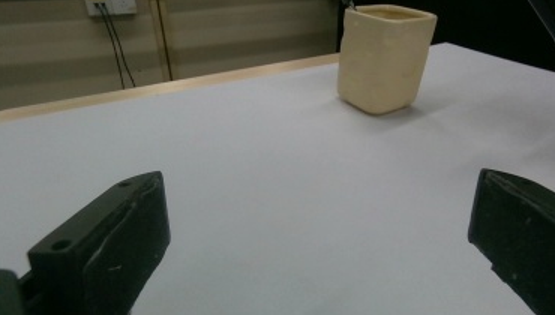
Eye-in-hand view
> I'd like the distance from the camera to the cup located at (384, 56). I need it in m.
0.342
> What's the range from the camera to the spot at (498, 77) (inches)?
20.1
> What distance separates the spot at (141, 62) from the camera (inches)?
56.0
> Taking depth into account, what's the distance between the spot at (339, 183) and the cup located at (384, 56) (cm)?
15.6
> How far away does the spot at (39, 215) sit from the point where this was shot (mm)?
245
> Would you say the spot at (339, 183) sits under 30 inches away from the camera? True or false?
True.
